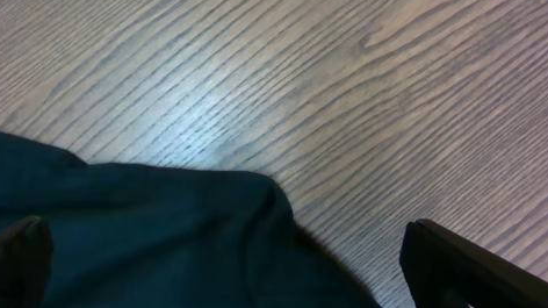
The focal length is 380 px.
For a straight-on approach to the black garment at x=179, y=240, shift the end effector 3.4 cm to the left and 12.6 cm down.
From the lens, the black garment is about 26.1 cm away.
